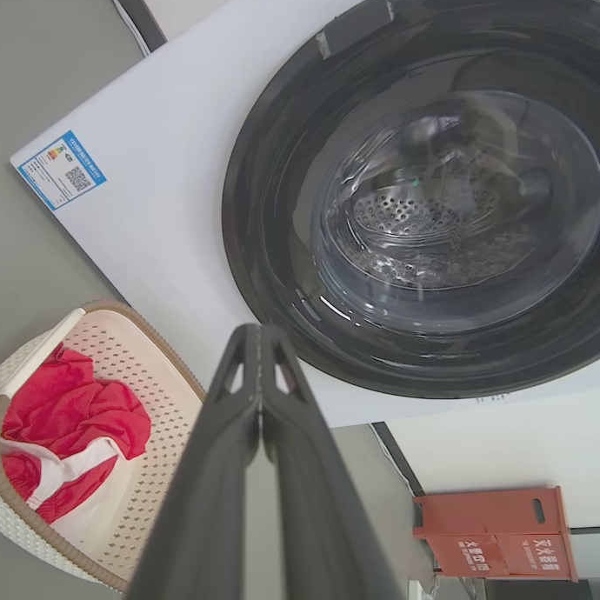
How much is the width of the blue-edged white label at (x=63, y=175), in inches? 2.6 in
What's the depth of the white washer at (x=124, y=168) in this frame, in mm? 499 mm
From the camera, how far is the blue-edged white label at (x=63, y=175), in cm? 52.7 cm
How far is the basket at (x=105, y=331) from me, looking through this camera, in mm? 495 mm
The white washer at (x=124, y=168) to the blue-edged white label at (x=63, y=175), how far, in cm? 9.2 cm
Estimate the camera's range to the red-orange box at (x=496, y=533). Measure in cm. 137.9 cm
